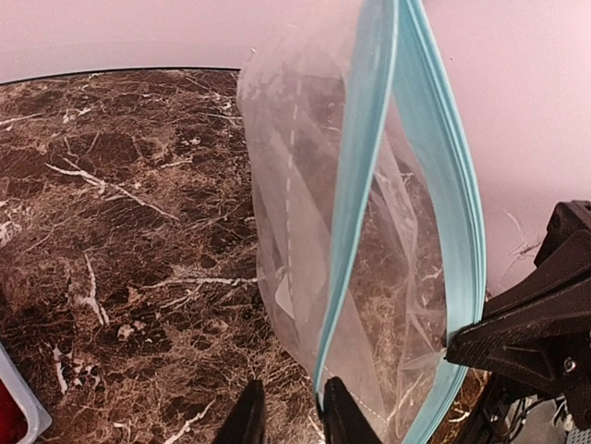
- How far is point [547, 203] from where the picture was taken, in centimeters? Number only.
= 49.3
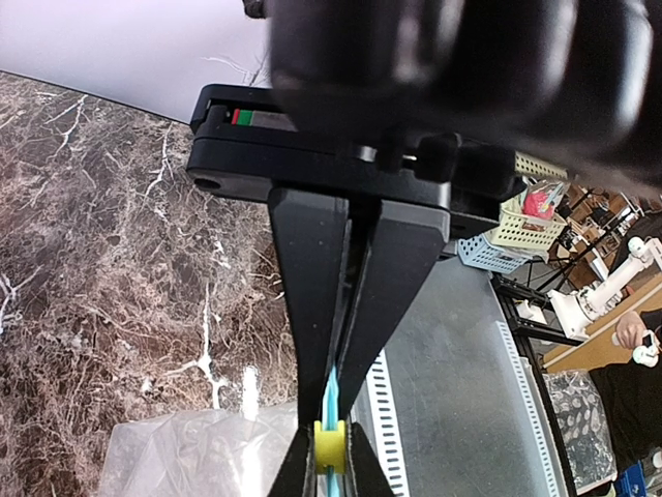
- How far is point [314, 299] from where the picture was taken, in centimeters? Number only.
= 8.9
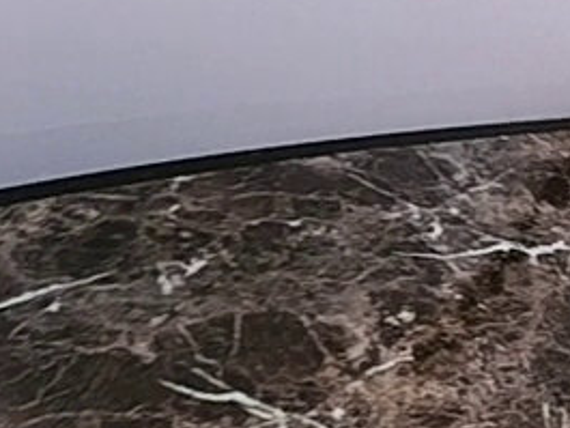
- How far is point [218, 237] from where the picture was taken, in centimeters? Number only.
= 53.4
